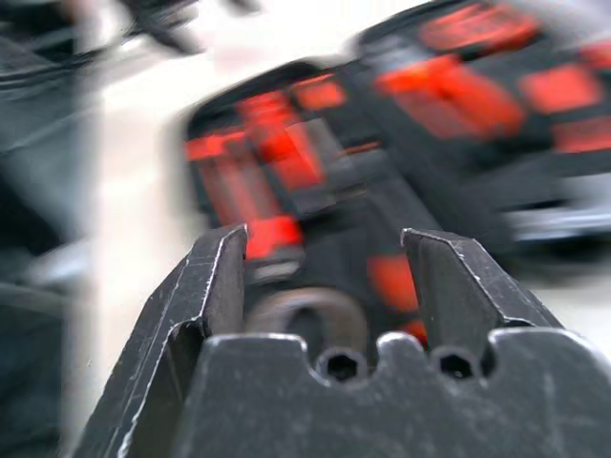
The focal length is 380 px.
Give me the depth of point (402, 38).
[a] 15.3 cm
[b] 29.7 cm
b
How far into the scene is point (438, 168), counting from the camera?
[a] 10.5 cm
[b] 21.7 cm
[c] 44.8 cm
b
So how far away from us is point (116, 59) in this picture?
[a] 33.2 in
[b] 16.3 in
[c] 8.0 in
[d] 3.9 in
b
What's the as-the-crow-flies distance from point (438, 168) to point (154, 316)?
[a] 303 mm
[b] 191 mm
b
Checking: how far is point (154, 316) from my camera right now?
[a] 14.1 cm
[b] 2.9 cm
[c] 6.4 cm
c
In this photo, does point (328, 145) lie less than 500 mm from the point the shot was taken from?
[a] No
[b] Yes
b
